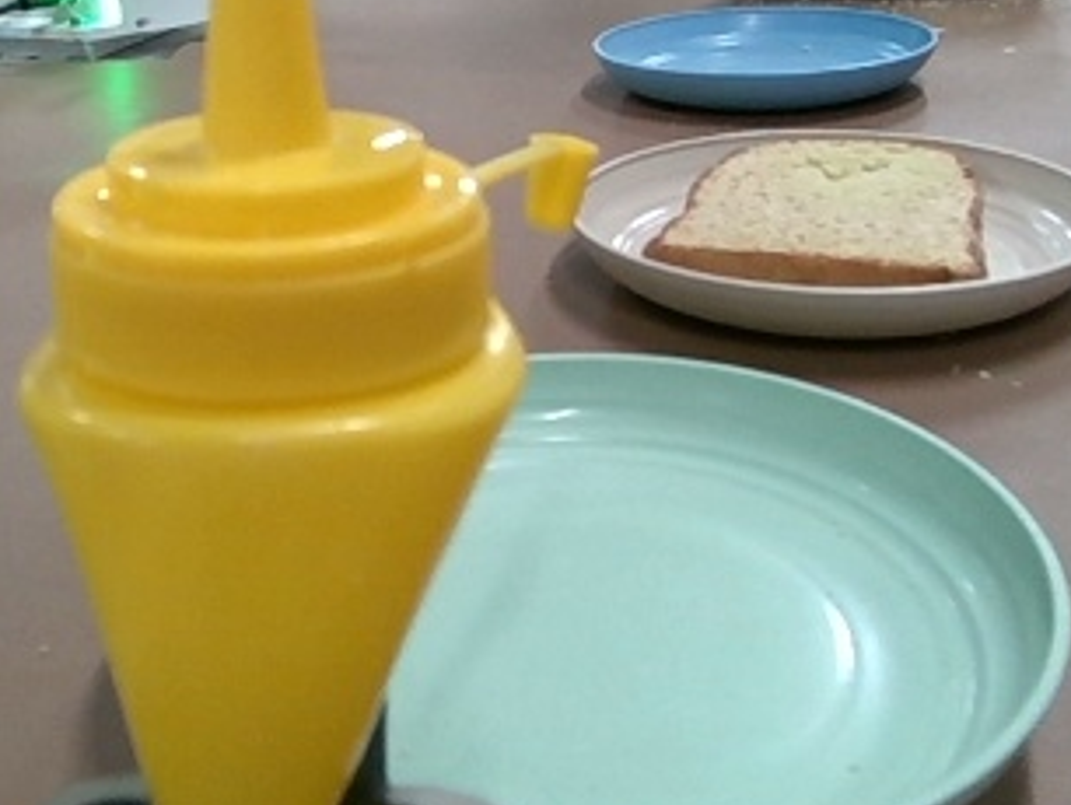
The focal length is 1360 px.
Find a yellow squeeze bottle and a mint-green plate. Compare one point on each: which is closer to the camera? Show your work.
Yellow squeeze bottle: at (274, 376), depth ≈ 9.9 cm
Mint-green plate: at (743, 624), depth ≈ 29.9 cm
Depths: 9.9 < 29.9
Closer to the camera: yellow squeeze bottle
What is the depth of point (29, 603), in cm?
33.6
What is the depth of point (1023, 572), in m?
0.285
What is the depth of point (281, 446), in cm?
9.8
